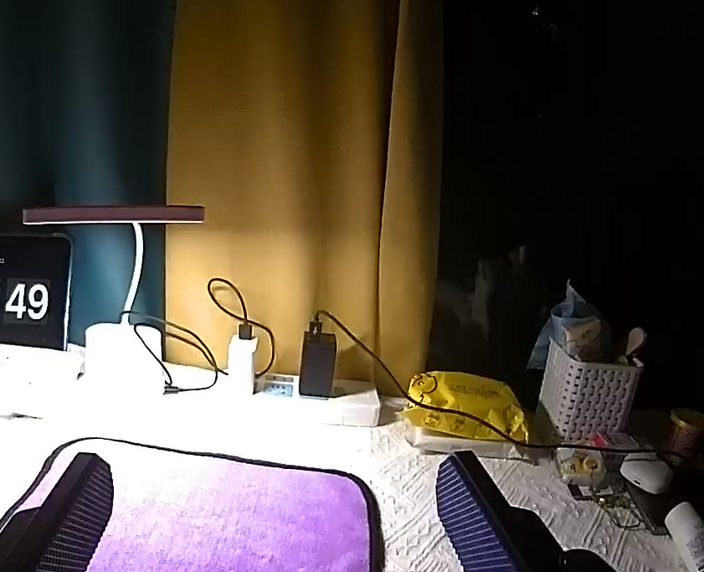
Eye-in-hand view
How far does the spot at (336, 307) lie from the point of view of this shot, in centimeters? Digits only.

61.9

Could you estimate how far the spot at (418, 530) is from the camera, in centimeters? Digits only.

40.6

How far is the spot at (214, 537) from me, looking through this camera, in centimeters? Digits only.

35.8

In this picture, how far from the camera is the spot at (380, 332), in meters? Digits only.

0.625

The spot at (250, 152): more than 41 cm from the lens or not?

yes

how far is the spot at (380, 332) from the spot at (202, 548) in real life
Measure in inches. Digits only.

13.7

